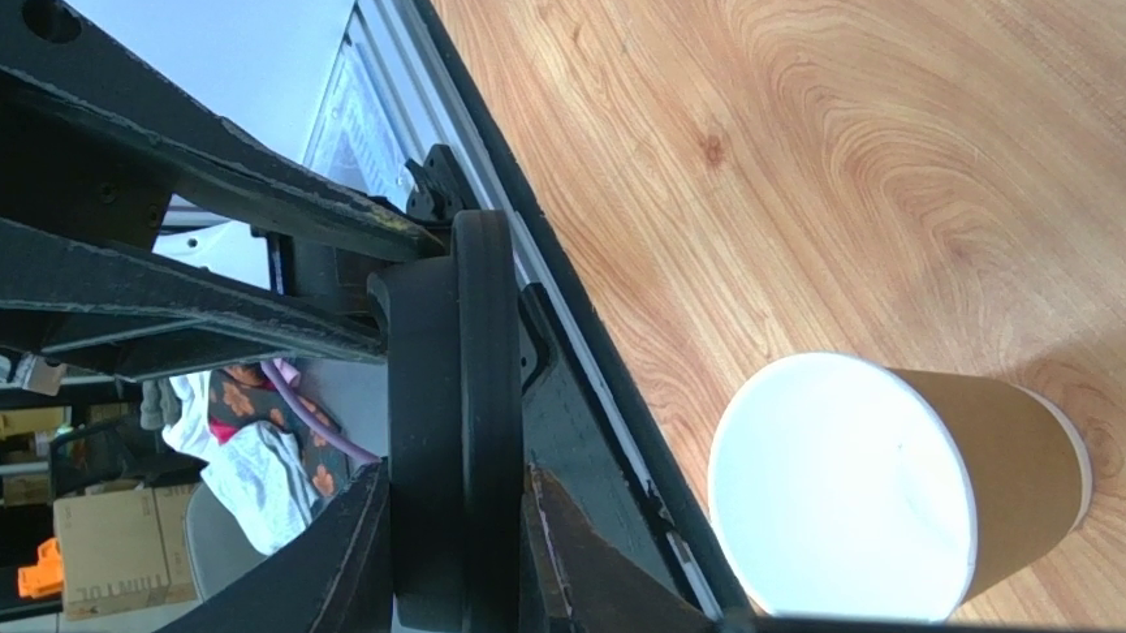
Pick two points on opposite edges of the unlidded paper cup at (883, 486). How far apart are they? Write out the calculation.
Real size: about 11.8 cm
Endpoints: (708, 480), (1089, 495)
Size in the image = sqrt((1089 - 708)^2 + (495 - 480)^2) = 381 px
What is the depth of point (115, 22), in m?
0.67
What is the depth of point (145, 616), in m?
3.65
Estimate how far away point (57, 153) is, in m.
0.15
